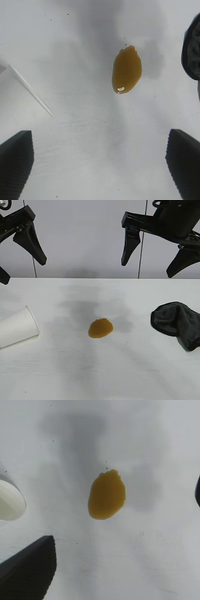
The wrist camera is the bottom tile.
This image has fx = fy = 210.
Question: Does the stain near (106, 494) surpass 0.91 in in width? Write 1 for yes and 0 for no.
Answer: 1

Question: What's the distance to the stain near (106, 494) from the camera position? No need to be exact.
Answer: Approximately 12 in.

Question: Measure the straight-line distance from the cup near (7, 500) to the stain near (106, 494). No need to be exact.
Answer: Approximately 7 in.

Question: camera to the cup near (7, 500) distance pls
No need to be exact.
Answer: Approximately 14 in.

